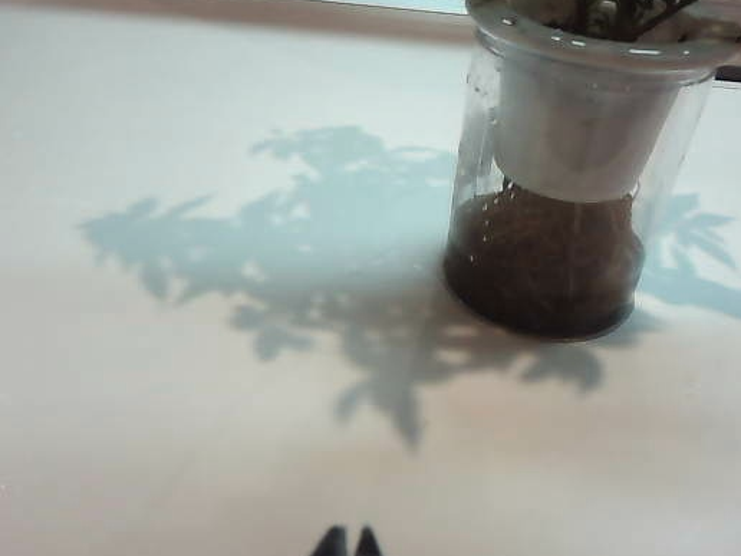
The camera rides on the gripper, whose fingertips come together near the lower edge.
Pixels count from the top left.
How much lateral travel brings the tool tip in line with the potted plant, in centimeters? Answer: right 7.2
how far do I still have to push forward to be even with the potted plant
Measure in centimeters. Answer: 18.0
